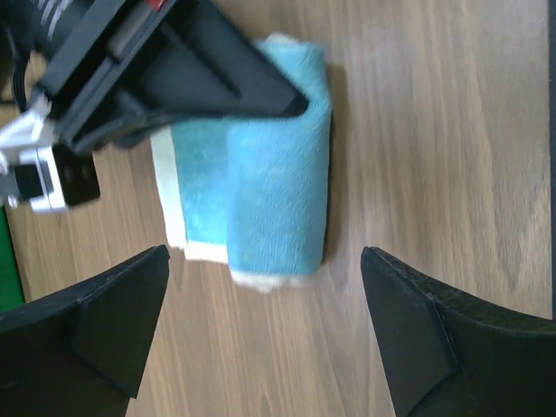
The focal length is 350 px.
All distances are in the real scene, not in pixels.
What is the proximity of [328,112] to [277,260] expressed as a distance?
0.276ft

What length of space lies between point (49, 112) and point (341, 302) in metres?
0.193

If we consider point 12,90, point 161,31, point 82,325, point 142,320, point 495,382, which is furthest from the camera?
point 12,90

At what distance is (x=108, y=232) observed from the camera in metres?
0.316

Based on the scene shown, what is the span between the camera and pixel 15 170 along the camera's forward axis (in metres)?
0.193

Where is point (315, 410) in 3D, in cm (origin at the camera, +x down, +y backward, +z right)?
(14.2, -24.4, 2.7)

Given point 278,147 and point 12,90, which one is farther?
point 12,90

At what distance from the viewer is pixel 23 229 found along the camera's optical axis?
1.254 feet

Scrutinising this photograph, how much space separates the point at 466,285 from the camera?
0.189m

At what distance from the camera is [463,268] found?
0.619 ft

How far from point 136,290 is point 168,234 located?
0.170 m

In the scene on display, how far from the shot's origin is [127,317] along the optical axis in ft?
0.364

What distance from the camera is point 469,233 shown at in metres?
0.185

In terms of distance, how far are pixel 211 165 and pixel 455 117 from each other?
0.157m

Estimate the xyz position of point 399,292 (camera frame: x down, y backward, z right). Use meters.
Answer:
(0.025, -0.106, 0.036)

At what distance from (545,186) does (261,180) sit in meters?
0.138

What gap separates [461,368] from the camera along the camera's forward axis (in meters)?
0.070

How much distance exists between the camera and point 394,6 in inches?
7.31

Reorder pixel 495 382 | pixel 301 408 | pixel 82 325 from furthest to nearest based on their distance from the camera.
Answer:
pixel 301 408 → pixel 82 325 → pixel 495 382

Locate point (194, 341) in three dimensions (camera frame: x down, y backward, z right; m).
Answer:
(0.109, -0.287, -0.068)

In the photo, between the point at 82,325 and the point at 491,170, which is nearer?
the point at 82,325

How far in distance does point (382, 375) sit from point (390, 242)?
8.6 centimetres
